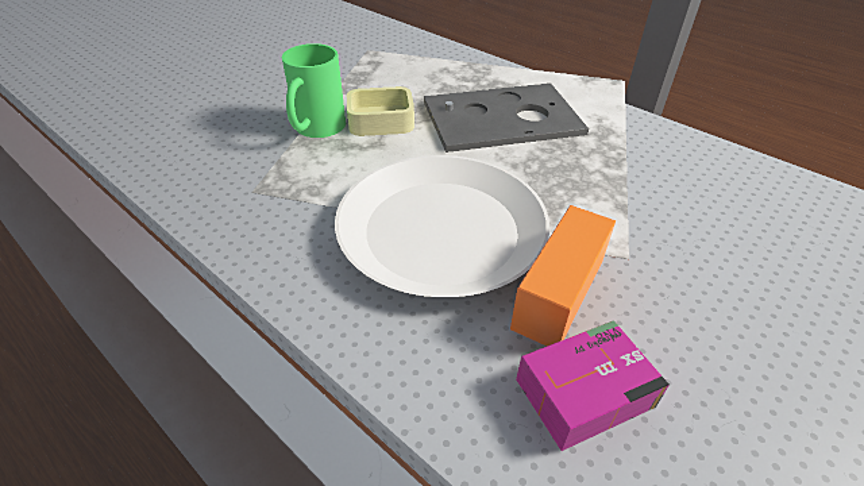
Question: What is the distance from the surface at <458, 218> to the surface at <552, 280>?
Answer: Around 16.5 centimetres.

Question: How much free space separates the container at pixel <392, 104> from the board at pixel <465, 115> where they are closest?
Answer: Around 2.3 centimetres.

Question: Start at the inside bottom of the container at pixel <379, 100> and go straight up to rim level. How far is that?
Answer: Around 2.5 centimetres.

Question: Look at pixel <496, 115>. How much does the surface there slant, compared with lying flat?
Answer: Around 0 degrees.

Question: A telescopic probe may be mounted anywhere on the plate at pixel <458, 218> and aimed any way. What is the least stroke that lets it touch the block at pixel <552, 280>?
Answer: Around 0.6 centimetres.

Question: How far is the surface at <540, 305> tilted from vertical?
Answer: Around 1 degree.

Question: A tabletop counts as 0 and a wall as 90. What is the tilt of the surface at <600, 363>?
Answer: Around 0 degrees.

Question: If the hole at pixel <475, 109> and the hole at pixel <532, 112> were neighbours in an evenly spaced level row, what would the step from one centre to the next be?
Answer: Around 7.9 centimetres.

